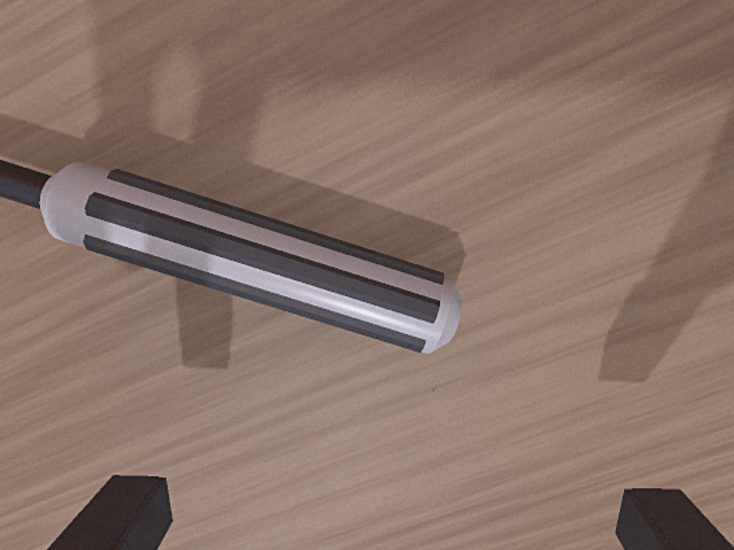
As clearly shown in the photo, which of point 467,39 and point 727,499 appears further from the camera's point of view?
point 727,499

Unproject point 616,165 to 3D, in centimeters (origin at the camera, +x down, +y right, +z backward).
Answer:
(-2.1, 4.7, -8.7)

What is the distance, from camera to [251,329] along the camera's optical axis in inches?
3.94

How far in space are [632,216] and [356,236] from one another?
2.14 inches

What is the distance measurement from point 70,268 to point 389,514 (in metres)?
0.092

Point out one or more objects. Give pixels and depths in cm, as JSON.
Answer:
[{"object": "screwdriver", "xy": [226, 248], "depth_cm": 7.9}]

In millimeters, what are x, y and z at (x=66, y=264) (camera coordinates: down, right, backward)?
(-2, -64, -98)

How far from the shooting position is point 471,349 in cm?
9.9

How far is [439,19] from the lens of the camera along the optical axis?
0.268ft

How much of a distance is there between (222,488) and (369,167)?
0.085m

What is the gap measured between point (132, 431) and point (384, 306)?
73mm

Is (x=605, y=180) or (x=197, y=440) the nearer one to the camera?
(x=605, y=180)

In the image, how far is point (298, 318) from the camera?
3.89 inches

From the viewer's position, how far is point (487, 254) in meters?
0.093

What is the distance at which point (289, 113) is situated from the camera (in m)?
0.087

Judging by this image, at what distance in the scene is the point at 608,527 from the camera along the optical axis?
110 mm

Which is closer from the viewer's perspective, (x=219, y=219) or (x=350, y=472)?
(x=219, y=219)

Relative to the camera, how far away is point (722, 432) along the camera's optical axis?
0.333 ft
